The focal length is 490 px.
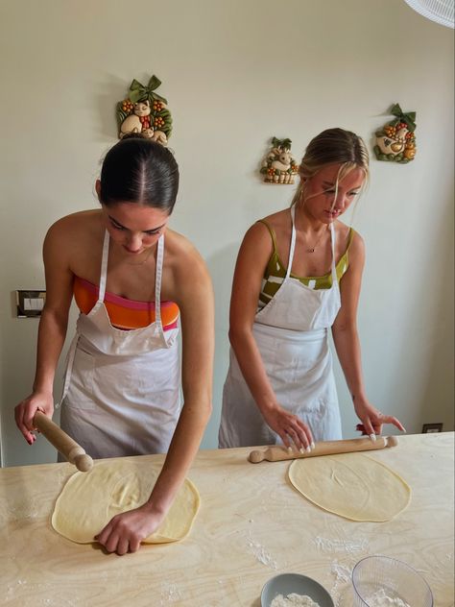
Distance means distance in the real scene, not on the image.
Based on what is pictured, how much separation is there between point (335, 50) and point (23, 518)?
1725mm

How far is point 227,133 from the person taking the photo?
1724 millimetres

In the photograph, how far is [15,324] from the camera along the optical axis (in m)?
1.74

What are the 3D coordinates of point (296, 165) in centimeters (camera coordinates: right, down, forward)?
(25, -51, 181)

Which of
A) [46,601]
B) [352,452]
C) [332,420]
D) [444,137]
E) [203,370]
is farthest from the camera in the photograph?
[444,137]

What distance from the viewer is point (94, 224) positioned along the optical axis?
1.11 m

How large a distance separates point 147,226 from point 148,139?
0.18 metres

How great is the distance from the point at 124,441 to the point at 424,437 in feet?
2.65

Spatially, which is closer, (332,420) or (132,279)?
(132,279)

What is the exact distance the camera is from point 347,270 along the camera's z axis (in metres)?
1.45

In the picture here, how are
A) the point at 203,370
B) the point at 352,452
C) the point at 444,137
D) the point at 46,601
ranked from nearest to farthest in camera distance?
the point at 46,601 < the point at 203,370 < the point at 352,452 < the point at 444,137

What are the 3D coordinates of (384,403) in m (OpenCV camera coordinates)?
(0.74, 0.47, 2.32)

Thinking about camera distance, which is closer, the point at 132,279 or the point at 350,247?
the point at 132,279

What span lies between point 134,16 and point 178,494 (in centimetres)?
140

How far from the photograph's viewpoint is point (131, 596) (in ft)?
2.56

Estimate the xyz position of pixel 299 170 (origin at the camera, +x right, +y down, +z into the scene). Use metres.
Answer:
(0.19, -0.36, 1.32)

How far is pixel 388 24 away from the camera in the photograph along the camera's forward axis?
1781 millimetres

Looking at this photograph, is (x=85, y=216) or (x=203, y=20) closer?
(x=85, y=216)

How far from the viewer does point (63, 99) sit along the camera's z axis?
1.54 metres

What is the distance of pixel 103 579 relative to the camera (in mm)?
803

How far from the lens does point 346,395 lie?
86.8 inches

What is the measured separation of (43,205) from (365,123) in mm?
1207

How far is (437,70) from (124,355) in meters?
1.61
